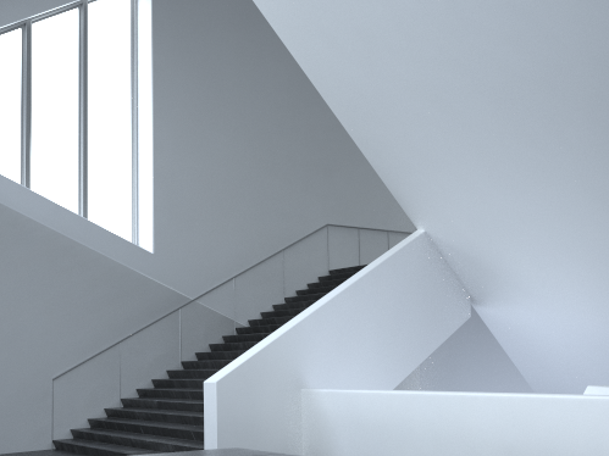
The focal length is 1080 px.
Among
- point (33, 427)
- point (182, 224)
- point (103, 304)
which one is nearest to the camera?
point (33, 427)

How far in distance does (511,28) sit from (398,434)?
5209 millimetres

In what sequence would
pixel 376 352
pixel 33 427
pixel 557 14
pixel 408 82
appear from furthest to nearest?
pixel 33 427 > pixel 376 352 > pixel 408 82 > pixel 557 14

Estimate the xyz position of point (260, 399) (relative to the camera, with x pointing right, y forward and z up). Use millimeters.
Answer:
(-600, 14936, -2357)

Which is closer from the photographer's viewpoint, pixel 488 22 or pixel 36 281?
pixel 488 22

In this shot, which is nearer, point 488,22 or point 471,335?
point 488,22

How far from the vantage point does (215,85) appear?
23735 millimetres

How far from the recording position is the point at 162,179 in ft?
73.6

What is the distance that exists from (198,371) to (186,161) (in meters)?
4.73

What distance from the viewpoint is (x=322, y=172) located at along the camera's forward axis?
25.9 m

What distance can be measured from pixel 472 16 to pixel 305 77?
549 inches

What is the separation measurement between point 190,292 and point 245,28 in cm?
624

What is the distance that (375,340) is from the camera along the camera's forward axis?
17.4 metres

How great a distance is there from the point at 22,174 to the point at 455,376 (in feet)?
38.5

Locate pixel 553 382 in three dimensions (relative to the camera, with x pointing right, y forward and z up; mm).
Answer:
(4920, 21208, -3050)

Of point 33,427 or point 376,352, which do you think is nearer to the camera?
point 376,352

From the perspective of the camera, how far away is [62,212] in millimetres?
20643

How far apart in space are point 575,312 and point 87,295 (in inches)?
363

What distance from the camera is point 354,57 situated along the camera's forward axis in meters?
15.1

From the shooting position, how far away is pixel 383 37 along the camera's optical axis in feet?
45.9

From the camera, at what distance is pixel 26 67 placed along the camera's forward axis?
21.0 meters

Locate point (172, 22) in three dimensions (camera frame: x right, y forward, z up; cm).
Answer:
(-279, 2305, 436)

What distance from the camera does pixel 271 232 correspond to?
24536 mm
